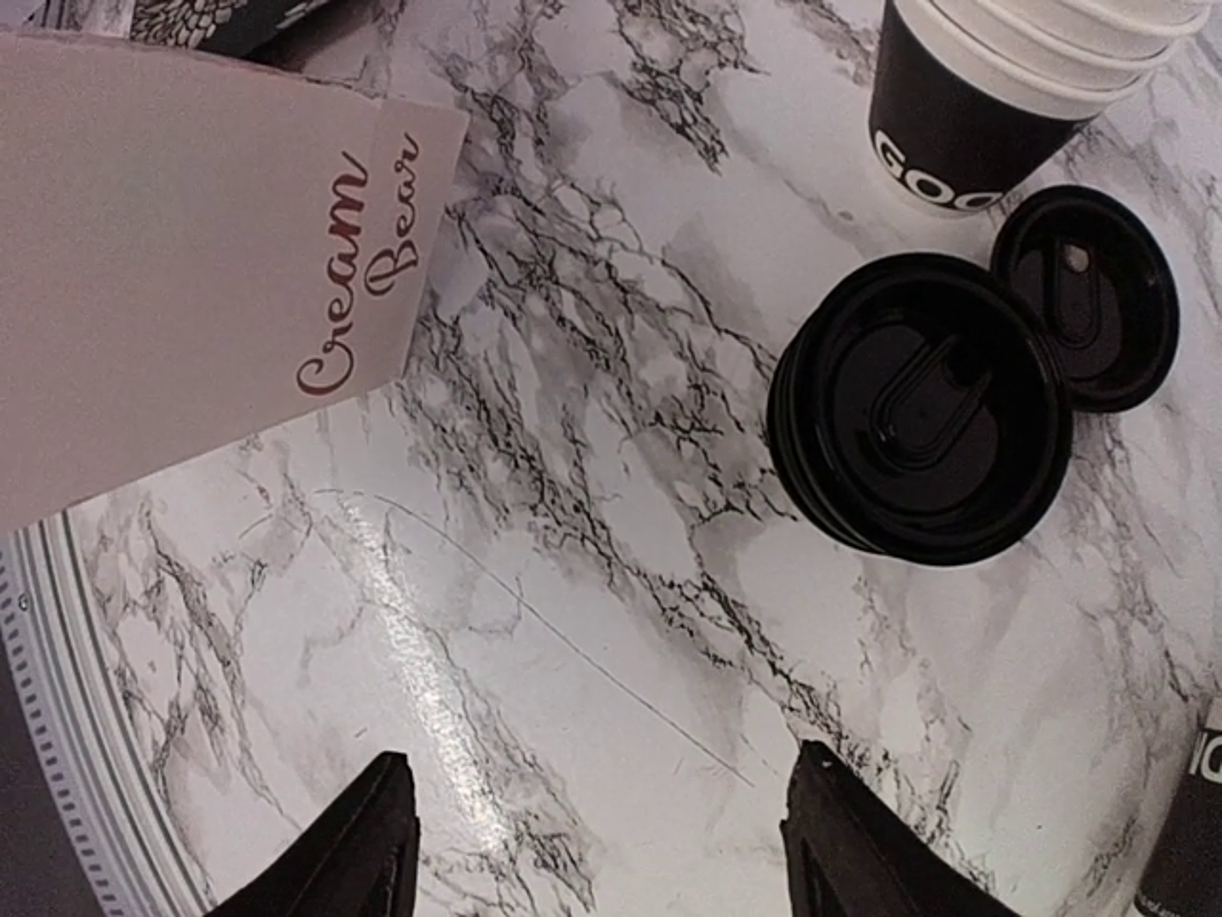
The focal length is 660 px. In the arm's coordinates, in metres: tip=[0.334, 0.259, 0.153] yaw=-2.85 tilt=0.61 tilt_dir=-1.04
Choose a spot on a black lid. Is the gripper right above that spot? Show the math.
Black lid: at (1079, 258)
Going straight down, the gripper lands at: (662, 648)
Offset right in the picture ≈ 0.182 m
Offset up in the picture ≈ 0.146 m
Picture right, in the arm's axes = (cos(yaw), sin(yaw)) = (cos(-2.85), sin(-2.85)) = (-0.958, -0.287)
Picture up, in the arm's axes = (-sin(yaw), cos(yaw)) = (0.287, -0.958)
Move = offset right * picture right + offset up * picture up = 0.182 * (-0.958, -0.287) + 0.146 * (0.287, -0.958) = (-0.132, -0.192) m
New position = tip + move = (0.334, 0.259) + (-0.132, -0.192) = (0.202, 0.067) m
Length of the move = sqrt((-0.132)^2 + (-0.192)^2) = 0.233 m
Lined up (within 0.02 m)? 0.233 >= 0.02, so no
